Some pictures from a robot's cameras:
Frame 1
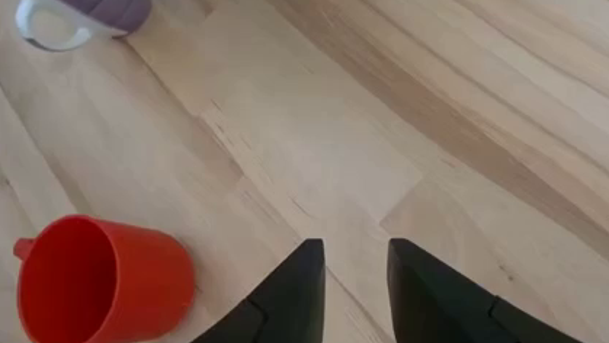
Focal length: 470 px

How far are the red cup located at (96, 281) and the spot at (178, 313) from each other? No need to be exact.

Just about 70 mm.

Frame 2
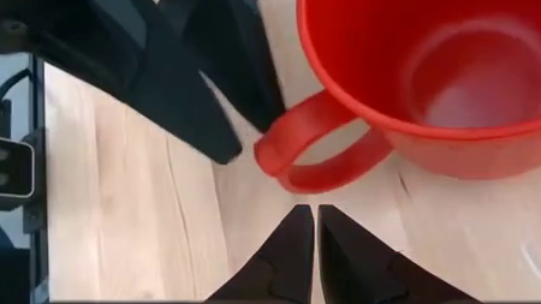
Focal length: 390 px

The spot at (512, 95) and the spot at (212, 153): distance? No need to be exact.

121 mm or so.

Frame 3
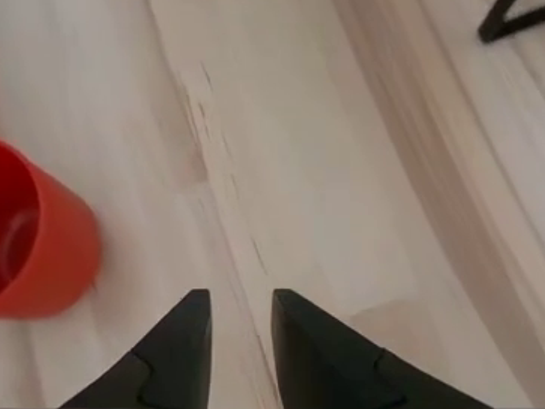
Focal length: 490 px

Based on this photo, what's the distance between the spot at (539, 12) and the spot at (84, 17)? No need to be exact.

Looks like 295 mm.

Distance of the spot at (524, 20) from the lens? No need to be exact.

Estimated at 326 mm.

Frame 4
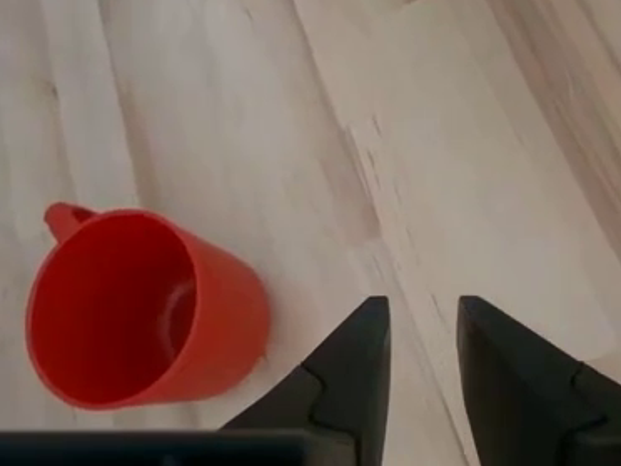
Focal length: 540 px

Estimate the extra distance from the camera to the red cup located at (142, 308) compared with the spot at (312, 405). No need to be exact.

Roughly 252 mm.

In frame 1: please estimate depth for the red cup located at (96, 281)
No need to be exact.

It's roughly 360 mm from the lens.

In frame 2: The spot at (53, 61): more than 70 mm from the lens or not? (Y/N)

Y

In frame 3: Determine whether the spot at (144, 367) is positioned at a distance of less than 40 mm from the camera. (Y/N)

N

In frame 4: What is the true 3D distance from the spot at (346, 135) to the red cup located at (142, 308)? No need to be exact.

Looks like 154 mm.

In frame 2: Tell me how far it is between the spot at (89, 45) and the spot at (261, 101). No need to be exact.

It's about 54 mm.

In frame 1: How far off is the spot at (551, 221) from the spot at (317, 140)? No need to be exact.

168 mm

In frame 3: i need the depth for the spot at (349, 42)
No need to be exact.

The spot at (349, 42) sits about 325 mm away.

